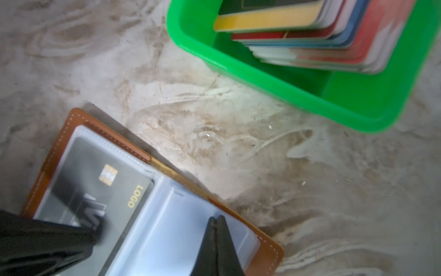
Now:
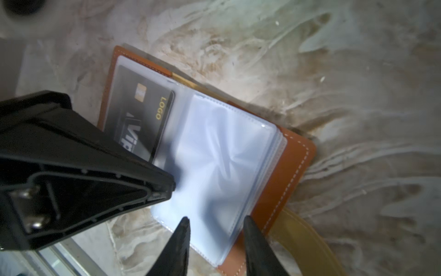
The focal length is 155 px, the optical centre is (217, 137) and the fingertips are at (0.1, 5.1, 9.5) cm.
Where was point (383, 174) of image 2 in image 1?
[343, 265]
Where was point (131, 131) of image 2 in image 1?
[89, 216]
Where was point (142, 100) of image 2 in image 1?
[110, 184]
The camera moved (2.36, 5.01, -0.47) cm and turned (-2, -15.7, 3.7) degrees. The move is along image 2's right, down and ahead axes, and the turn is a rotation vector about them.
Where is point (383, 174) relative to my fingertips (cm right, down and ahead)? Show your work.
Same point in image 1: (343, 265)
Lens distortion: small
Without the rotation = (343, 265) rotated by (2, 15.7, -3.7) degrees = (442, 286)
Shift in y = 286 - 174 = 112 px
Pixels from centre = 286 - 137 = 149 px
Depth = (focal length × move down - pixels from centre × move ahead) / shift = (155 × 5.01 - 149 × (-0.47)) / 112 = (776.55 - (-70.03)) / 112 = 846.58 / 112 = 7.6 cm
Right of the camera = (x - centre x) × depth / focal length = (383 - 217) × 7.6 / 155 = 8.1 cm
Down from the camera = (y - centre y) × depth / focal length = (174 - 137) × 7.6 / 155 = 1.8 cm
From the fingertips = (right, down, depth) - fingertips = (8.1, 1.8, 7.6) - (0.1, 5.1, 9.5) = (8.0, -3.3, -1.9) cm
If I closed now, would that point be between the fingertips? no
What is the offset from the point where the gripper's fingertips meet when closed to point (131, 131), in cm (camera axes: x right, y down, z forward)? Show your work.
Same point in image 1: (89, 216)
Lens distortion: small
Without the rotation = (89, 216) rotated by (2, 15.7, -3.7) degrees = (154, 203)
Shift in y = 203 - 131 = 72 px
Pixels from centre = 203 - 137 = 66 px
Depth = (focal length × move down - pixels from centre × move ahead) / shift = (155 × 5.01 - 66 × (-0.47)) / 72 = (776.55 - (-31.02)) / 72 = 807.57 / 72 = 11.2 cm
Right of the camera = (x - centre x) × depth / focal length = (131 - 217) × 11.2 / 155 = -6.2 cm
Down from the camera = (y - centre y) × depth / focal length = (131 - 137) × 11.2 / 155 = -0.4 cm
From the fingertips = (right, down, depth) - fingertips = (-6.2, -0.4, 11.2) - (0.1, 5.1, 9.5) = (-6.3, -5.5, 1.7) cm
If I closed now, would that point be between the fingertips? no
